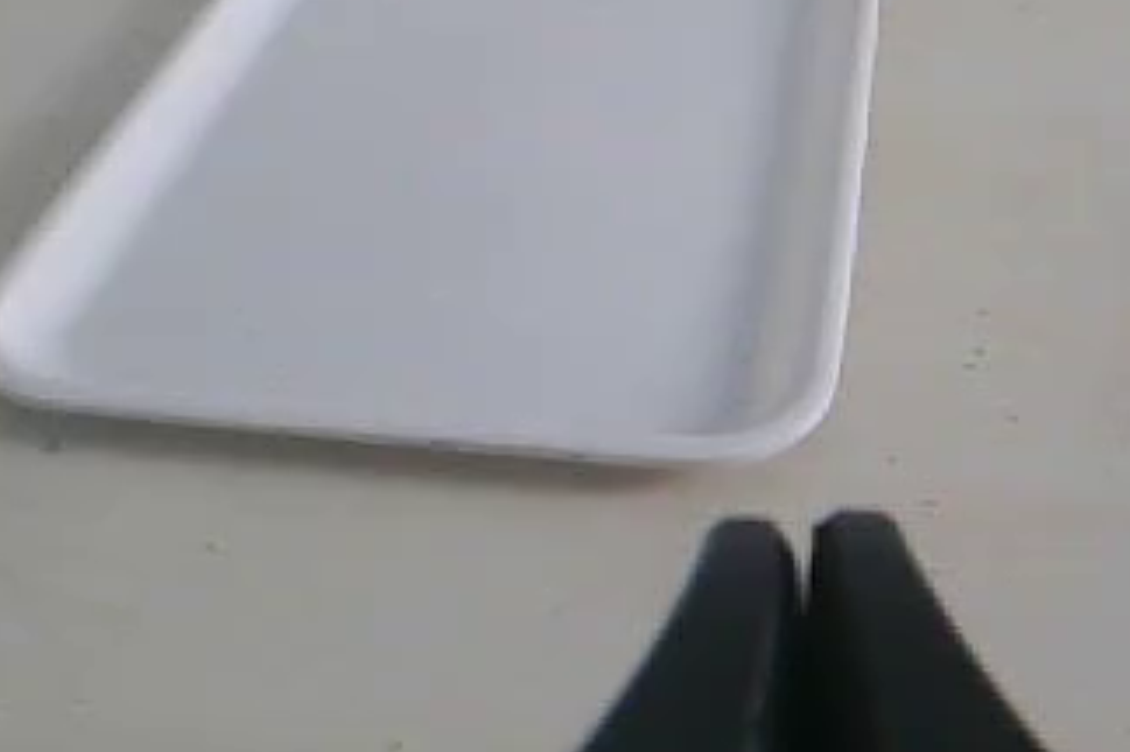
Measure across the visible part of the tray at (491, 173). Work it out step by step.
Actual size ~ 19.7 cm
Edge pixels: (109, 133), (855, 197)
Size in pixels = sqrt((855 - 109)**2 + (197 - 133)**2) = 749 px
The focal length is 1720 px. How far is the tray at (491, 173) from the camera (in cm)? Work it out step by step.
Depth = focal length * actual size / size in pixels = 1720 * 19.7 / 749 = 45.2 cm
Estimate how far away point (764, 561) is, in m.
0.11
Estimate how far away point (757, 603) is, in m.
0.10
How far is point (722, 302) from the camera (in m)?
0.42
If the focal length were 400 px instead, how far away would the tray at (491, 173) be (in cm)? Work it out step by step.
Depth = focal length * actual size / size in pixels = 400 * 19.7 / 749 = 10.5 cm
